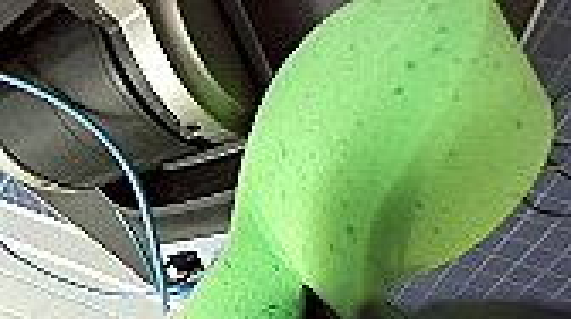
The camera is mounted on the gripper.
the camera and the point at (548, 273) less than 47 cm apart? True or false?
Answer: False.
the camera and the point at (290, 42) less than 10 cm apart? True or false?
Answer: False.
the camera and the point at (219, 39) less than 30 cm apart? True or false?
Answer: True.
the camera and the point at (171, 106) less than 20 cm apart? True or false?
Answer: True.
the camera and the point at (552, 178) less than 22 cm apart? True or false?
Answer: False.
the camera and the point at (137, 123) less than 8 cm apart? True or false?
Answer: False.
